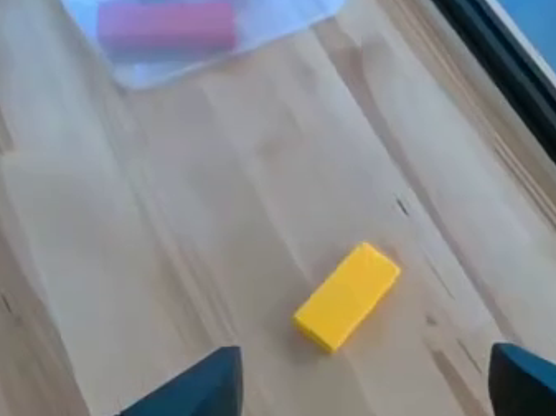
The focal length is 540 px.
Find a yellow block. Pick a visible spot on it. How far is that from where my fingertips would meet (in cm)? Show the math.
Where the fingertips would meet: pixel (372, 366), depth ~ 10.9 cm
Yellow block: pixel (363, 276), depth ~ 30.2 cm
Ahead = object depth - fingertip depth = 30.2 - 10.9 = 19.3 cm
Right of the fingertips ~ 1.4 cm
Down from the fingertips ~ -1.8 cm
Straight-line distance = sqrt(ahead**2 + right**2 + down**2) = sqrt(19.3**2 + 1.4**2 + (-1.8)**2) = 19.4 cm
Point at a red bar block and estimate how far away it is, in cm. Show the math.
Position in the image: (183, 25)
Opposite edges: (98, 27), (234, 25)
Span in pixels = sqrt((234 - 98)**2 + (27 - 25)**2) = 136 px
True span ~ 9.1 cm
Depth = focal length * true span / span in pixels = 540 * 9.1 / 136 = 36.1 cm
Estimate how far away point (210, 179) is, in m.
0.333
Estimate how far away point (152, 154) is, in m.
0.337
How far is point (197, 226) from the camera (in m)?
0.322
